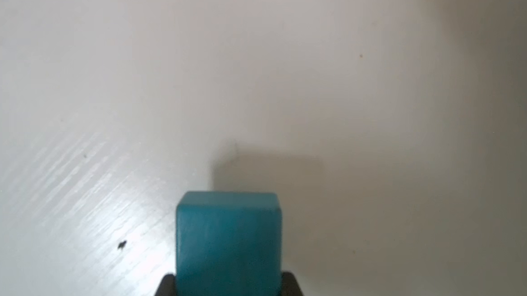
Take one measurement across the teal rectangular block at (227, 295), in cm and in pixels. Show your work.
Real span ≈ 2.7 cm
Edges: (177, 295), (278, 295)
Span in pixels = 278 - 177 = 101 px
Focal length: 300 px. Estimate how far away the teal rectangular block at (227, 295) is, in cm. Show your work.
Depth = focal length · real span / span in pixels = 300 · 2.7 / 101 = 8.0 cm
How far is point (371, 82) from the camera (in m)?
0.099
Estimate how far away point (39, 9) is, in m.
0.104
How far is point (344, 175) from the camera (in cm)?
10.1
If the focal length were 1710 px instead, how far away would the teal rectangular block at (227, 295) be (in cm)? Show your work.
Depth = focal length · real span / span in pixels = 1710 · 2.7 / 101 = 45.7 cm
